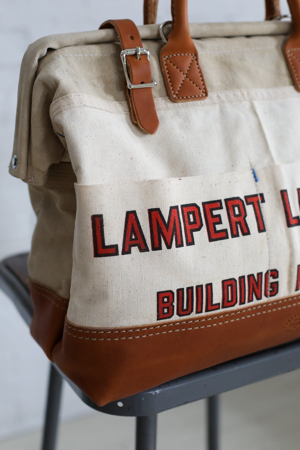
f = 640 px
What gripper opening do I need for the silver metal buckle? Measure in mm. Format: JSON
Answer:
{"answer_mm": 27}
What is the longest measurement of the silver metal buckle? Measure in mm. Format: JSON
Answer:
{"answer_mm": 40}
